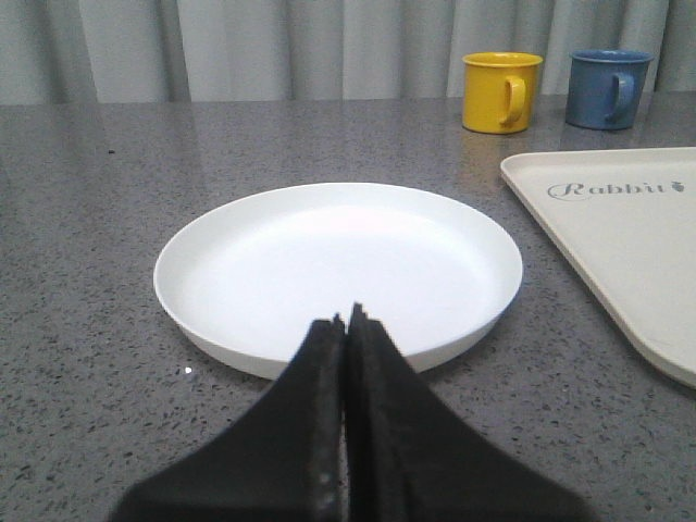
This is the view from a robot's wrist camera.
### Give the depth of the surface at x=63, y=25 relative to the camera.
67.8 centimeters

### What distance is there between the round white plate near x=251, y=327 and the surface at x=108, y=190?
23.9 centimeters

### How much distance separates the camera from the round white plate near x=251, y=327?
25.2 centimeters

### Compute the depth difference, the surface at x=108, y=190 minus the surface at x=124, y=455.
23.7 centimeters

### Which is the more distant of the surface at x=648, y=488 and the surface at x=422, y=226?
the surface at x=422, y=226

### Distance of the surface at x=124, y=455 relative to the surface at x=634, y=380?
19.6 centimeters

### I'm trying to figure out if the surface at x=634, y=380 or the surface at x=651, y=488 is closer to the camera. Which?
the surface at x=651, y=488

### What is the Euclidean distance between the surface at x=648, y=488 and the surface at x=651, y=488?
0.1 centimeters

